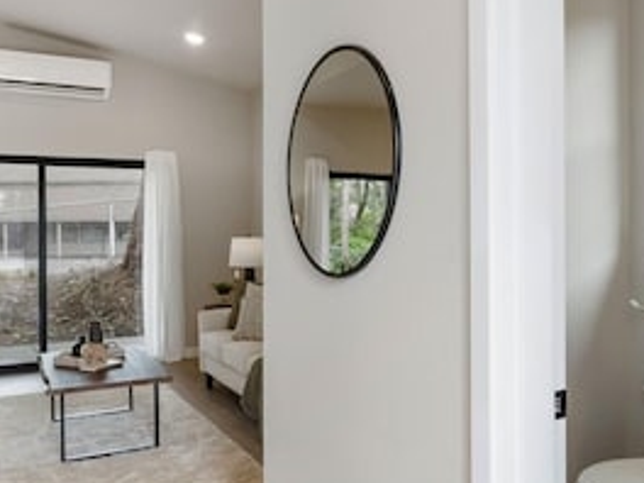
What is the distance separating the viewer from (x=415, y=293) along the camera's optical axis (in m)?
1.48

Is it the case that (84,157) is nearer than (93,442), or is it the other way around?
(93,442)

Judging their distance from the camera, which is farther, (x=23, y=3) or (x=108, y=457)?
(x=23, y=3)

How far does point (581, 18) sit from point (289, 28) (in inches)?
50.6

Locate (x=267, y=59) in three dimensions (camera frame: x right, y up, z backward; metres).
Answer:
(-0.17, 0.58, -2.24)

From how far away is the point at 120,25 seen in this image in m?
5.55

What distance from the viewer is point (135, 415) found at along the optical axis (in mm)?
4530

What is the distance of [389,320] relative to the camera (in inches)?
62.1

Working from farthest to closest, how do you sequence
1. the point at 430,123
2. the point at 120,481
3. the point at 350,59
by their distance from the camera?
the point at 120,481
the point at 350,59
the point at 430,123

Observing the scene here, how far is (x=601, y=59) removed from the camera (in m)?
2.70

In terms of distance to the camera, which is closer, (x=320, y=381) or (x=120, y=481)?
(x=320, y=381)

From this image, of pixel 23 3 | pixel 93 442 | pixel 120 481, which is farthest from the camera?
pixel 23 3

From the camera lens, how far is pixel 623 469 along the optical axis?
2218 mm

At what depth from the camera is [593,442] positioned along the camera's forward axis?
2.72 metres

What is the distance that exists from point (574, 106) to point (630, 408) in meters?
1.25

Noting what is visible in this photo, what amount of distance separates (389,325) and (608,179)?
1.57m

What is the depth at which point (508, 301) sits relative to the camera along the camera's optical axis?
1.23 m

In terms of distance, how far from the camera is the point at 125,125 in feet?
21.2

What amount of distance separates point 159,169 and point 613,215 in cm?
461

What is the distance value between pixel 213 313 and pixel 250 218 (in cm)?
169

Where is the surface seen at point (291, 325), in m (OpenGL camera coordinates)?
(-0.09, -0.25, -2.07)

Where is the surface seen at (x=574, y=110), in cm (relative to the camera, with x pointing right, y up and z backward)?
(97, 50, -261)

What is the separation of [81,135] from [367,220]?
206 inches
